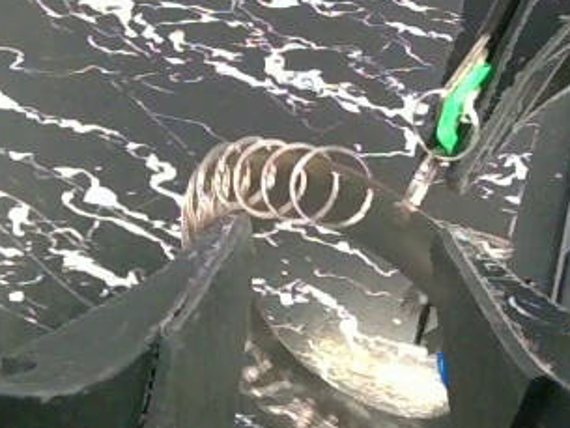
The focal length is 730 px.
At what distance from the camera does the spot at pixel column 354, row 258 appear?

466 millimeters

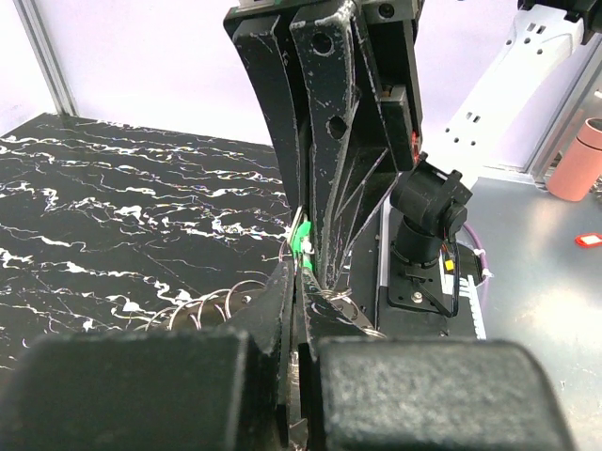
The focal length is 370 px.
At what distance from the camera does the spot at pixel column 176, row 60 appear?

723 millimeters

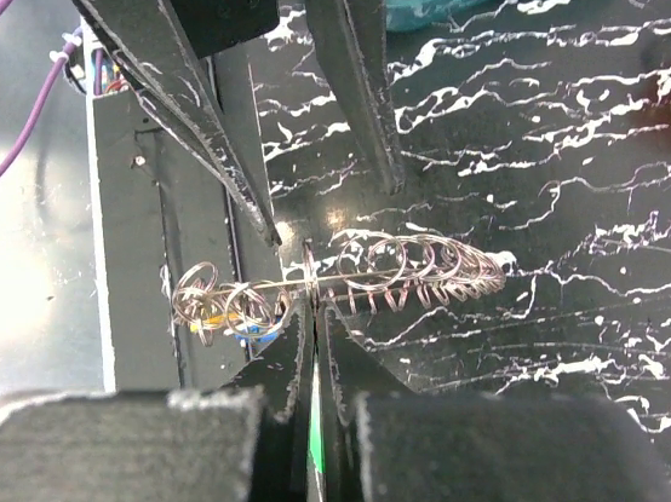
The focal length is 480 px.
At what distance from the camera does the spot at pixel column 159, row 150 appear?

453 millimeters

